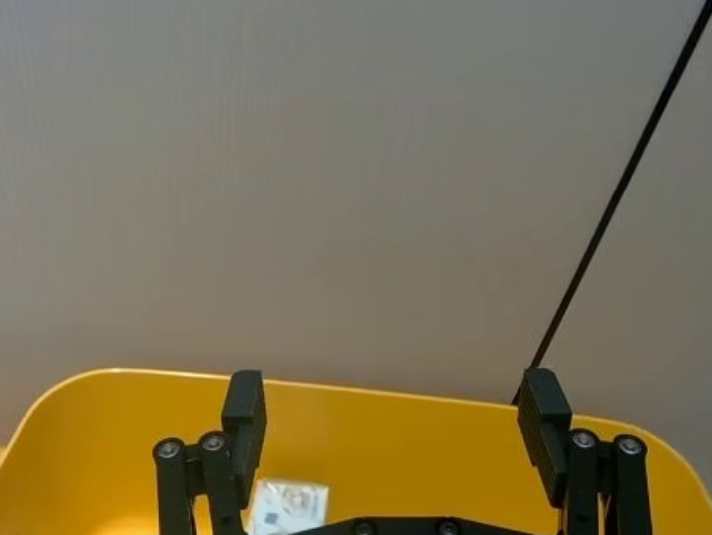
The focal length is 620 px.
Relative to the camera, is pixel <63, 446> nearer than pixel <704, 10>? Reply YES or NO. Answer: NO
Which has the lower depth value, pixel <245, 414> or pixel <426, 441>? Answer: pixel <245, 414>
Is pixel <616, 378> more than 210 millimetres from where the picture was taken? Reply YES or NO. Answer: YES
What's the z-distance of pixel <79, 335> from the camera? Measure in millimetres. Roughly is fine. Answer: 279 millimetres
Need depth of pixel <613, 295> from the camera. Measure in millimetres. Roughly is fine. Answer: 261 millimetres
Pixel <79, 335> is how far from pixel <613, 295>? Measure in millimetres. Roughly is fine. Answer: 236 millimetres
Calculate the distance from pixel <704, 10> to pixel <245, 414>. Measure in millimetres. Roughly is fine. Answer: 182 millimetres
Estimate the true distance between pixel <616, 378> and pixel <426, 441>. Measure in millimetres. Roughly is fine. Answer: 96 millimetres
